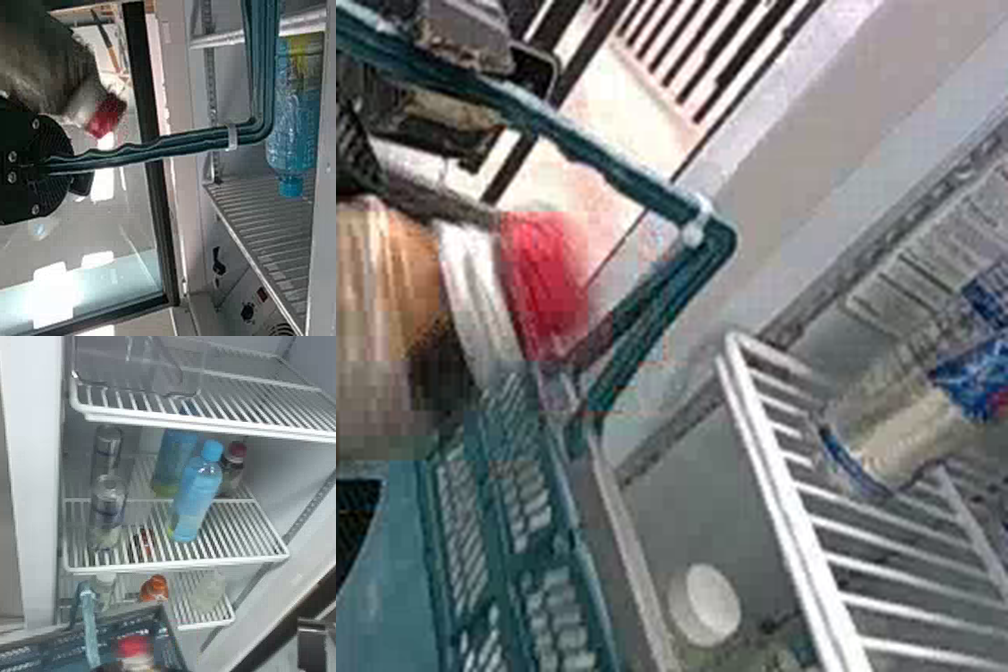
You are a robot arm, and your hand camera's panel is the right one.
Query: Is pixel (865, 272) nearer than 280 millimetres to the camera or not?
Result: no
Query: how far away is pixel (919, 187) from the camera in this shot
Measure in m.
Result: approximately 0.332 metres
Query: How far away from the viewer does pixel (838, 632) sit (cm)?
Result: approximately 24.1 centimetres
